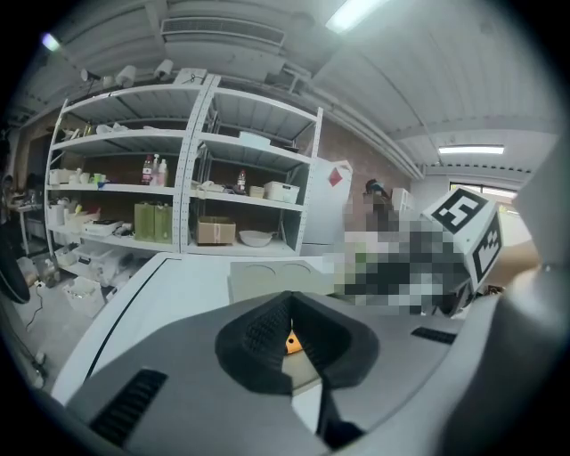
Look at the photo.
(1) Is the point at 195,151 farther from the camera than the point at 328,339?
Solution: yes
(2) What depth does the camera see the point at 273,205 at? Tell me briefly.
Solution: About 1041 mm from the camera.
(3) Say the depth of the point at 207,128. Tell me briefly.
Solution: It's roughly 1164 mm from the lens.
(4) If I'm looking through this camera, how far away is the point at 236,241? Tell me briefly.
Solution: The point at 236,241 sits about 1180 mm away.
